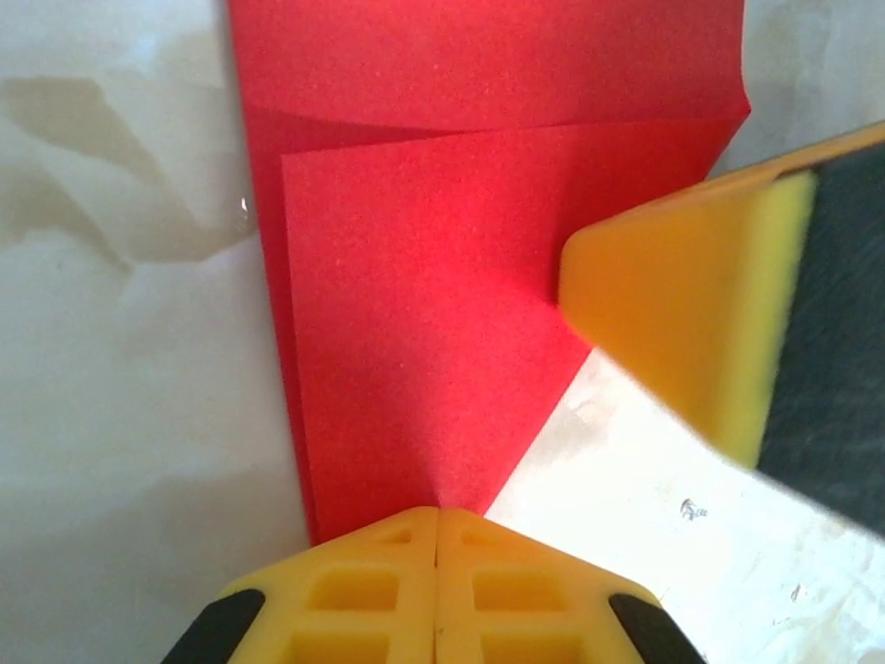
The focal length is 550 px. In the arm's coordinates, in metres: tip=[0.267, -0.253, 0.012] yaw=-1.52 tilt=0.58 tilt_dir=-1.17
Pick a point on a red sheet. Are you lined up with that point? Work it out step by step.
Red sheet: pixel (429, 353)
Going straight down, the gripper lands at: (434, 531)
Gap right in the picture ~ -0.002 m
Gap up in the picture ~ 0.033 m
Picture right, in the arm's axes = (cos(yaw), sin(yaw)) = (cos(-1.52), sin(-1.52)) = (0.051, -0.999)
Picture up, in the arm's axes = (-sin(yaw), cos(yaw)) = (0.999, 0.051)
Move = gap right * picture right + gap up * picture up = -0.002 * (0.051, -0.999) + 0.033 * (0.999, 0.051) = (0.033, 0.004) m
Target = tip + move = (0.267, -0.253) + (0.033, 0.004) = (0.300, -0.249) m
Distance to move = sqrt(0.033**2 + 0.004**2) = 0.033 m
Lined up (within 0.02 m)? 0.033 >= 0.02, so no
